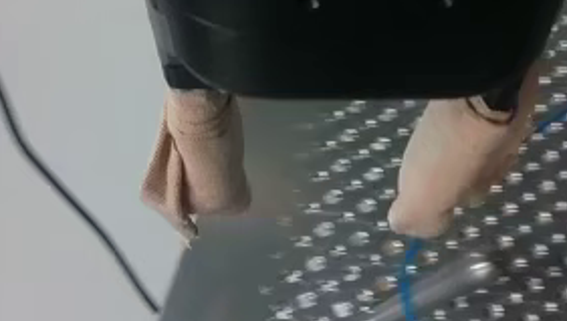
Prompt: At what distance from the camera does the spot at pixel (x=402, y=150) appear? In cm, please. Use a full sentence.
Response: The picture puts the spot at pixel (x=402, y=150) at a depth of 36.5 cm.

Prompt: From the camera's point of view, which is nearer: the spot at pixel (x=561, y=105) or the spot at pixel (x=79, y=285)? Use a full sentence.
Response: In this photo, of the spot at pixel (x=561, y=105) and the spot at pixel (x=79, y=285), the one closer to the camera is the spot at pixel (x=79, y=285).

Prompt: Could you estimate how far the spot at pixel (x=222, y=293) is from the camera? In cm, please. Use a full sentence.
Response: From the viewpoint of this photo, the spot at pixel (x=222, y=293) is 32.6 cm away.

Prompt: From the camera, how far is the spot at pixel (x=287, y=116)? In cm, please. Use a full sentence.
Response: The camera sees the spot at pixel (x=287, y=116) at a depth of 36.8 cm.

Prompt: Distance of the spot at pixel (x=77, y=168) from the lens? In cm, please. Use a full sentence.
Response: Measured from the camera, the spot at pixel (x=77, y=168) is 35.0 cm away.

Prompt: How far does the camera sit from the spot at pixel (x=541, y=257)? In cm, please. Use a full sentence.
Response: Looking through the camera, the spot at pixel (x=541, y=257) is about 34.7 cm away.

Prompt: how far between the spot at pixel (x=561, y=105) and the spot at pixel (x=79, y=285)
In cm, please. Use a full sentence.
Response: The spot at pixel (x=561, y=105) and the spot at pixel (x=79, y=285) are 30.4 cm apart.

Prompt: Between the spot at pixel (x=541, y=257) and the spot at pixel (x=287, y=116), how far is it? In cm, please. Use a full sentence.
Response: From the spot at pixel (x=287, y=116) to the spot at pixel (x=541, y=257) it is 16.7 cm.

